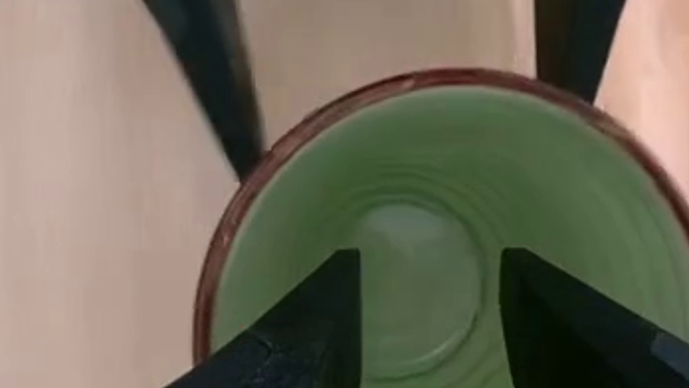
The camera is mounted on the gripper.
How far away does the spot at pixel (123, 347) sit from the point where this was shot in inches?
8.0 in
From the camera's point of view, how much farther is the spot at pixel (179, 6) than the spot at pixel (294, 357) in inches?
2.4 in
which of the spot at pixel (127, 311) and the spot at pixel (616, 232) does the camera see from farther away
the spot at pixel (127, 311)
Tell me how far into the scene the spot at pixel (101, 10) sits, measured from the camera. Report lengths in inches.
8.2 in
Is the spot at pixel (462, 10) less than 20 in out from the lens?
yes
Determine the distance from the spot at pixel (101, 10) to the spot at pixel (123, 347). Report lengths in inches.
4.2 in
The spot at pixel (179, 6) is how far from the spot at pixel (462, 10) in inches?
4.5 in
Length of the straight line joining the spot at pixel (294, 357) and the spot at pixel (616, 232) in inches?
3.0 in
